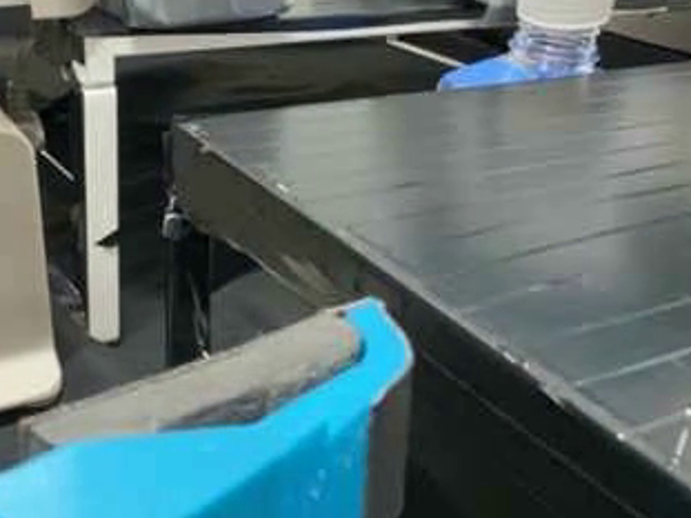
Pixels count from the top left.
Input: Give a pixel on the white-capped bottle, and its distance along the optical axis in cm.
Output: x=556, y=27, 41.5 centimetres
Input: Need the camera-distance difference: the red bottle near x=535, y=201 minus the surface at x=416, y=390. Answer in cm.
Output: Not in frame.
Input: is the camera less than 56 centimetres away from the tabletop near x=552, y=247
Answer yes or no.
Output: Yes.
